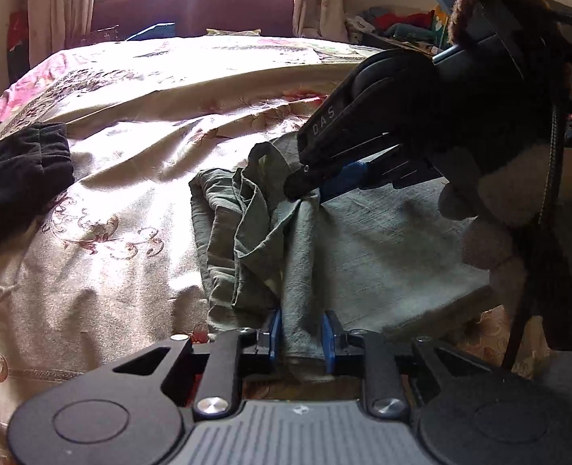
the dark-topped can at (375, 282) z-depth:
Not visible.
floral bedspread position in the image:
(136, 192)
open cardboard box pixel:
Not visible.
